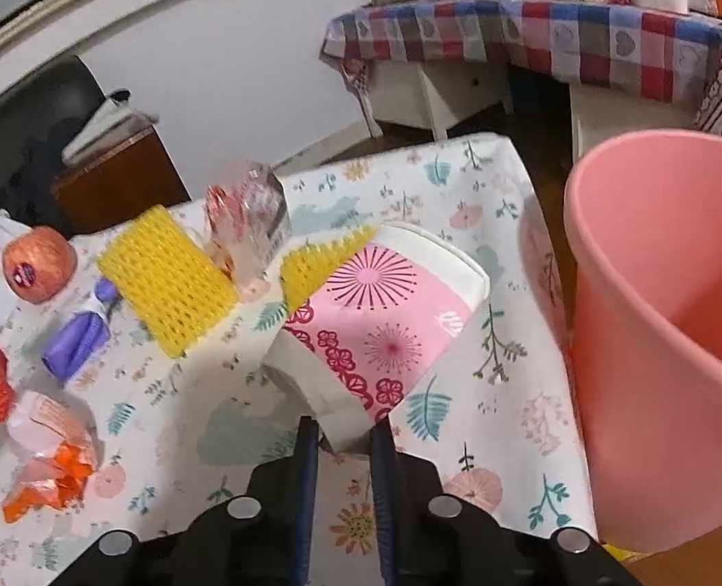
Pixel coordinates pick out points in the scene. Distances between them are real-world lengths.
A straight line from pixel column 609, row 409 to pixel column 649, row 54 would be 86.6 centimeters long.
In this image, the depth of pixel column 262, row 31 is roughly 123.6 centimeters.
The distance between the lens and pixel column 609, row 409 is 16.1 centimeters.
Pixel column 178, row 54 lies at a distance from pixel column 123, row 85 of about 20.4 centimeters.
